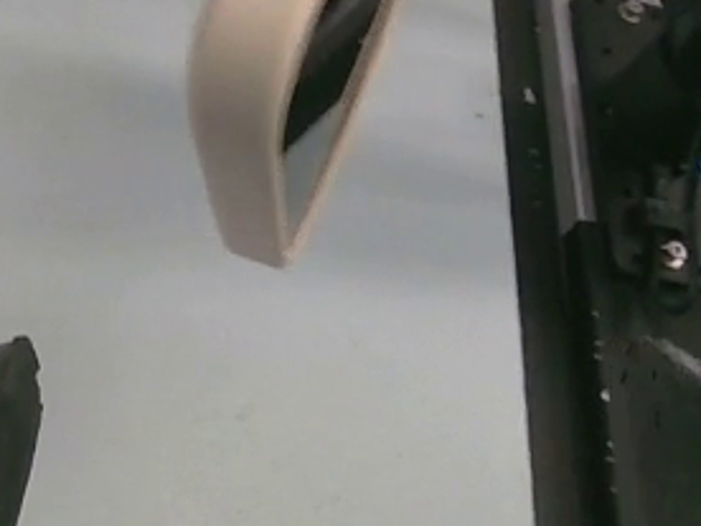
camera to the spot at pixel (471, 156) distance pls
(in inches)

Its depth is about 20.8 inches.

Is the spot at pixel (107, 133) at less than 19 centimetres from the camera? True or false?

false

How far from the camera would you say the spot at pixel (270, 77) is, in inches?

That's 4.6 inches.

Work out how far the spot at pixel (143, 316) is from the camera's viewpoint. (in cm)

42.6 centimetres.

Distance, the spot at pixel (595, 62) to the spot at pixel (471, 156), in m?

The distance is about 0.105 metres.

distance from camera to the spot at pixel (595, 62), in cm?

Close to 57.1 centimetres.

